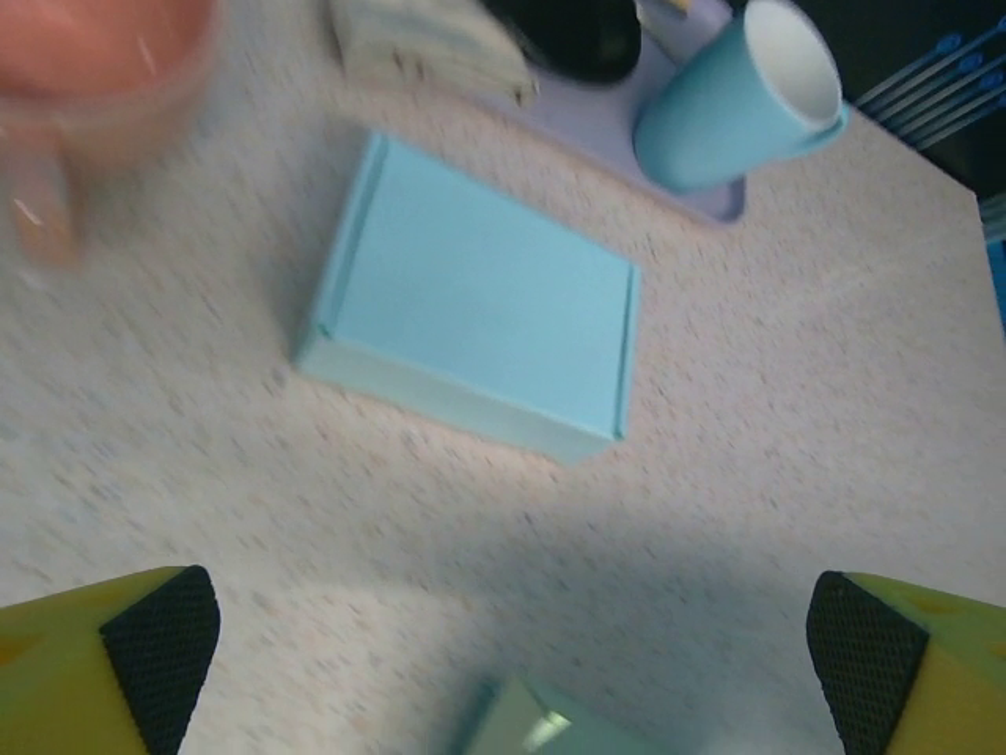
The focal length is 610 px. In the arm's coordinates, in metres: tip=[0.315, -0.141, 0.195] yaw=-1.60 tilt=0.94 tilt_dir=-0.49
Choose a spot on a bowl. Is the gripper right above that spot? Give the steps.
Bowl: pixel (95, 71)
Where the gripper would land: (276, 591)
Error right in the picture ≈ -0.098 m
Error up in the picture ≈ 0.195 m
Picture right, in the arm's axes = (cos(yaw), sin(yaw)) = (cos(-1.60), sin(-1.60)) = (-0.029, -1.000)
Picture up, in the arm's axes = (-sin(yaw), cos(yaw)) = (1.000, -0.029)
Move = error right × picture right + error up × picture up = -0.098 × (-0.029, -1.000) + 0.195 × (1.000, -0.029) = (0.198, 0.092) m
Target = tip + move = (0.315, -0.141) + (0.198, 0.092) = (0.513, -0.049) m
Length of the move = √(0.198² + 0.092²) = 0.218 m
Lined up (within 0.02 m)? 0.218 ≥ 0.02, so no
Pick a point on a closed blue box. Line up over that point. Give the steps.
Closed blue box: pixel (473, 323)
Where the gripper would land: (276, 591)
Error right in the picture ≈ 0.062 m
Error up in the picture ≈ 0.113 m
Picture right, in the arm's axes = (cos(yaw), sin(yaw)) = (cos(-1.60), sin(-1.60)) = (-0.029, -1.000)
Picture up, in the arm's axes = (-sin(yaw), cos(yaw)) = (1.000, -0.029)
Move = error right × picture right + error up × picture up = 0.062 × (-0.029, -1.000) + 0.113 × (1.000, -0.029) = (0.111, -0.065) m
Target = tip + move = (0.315, -0.141) + (0.111, -0.065) = (0.426, -0.206) m
Length of the move = √(0.111² + (-0.065)²) = 0.129 m
Already lined up (within 0.02 m)? 0.129 ≥ 0.02, so no
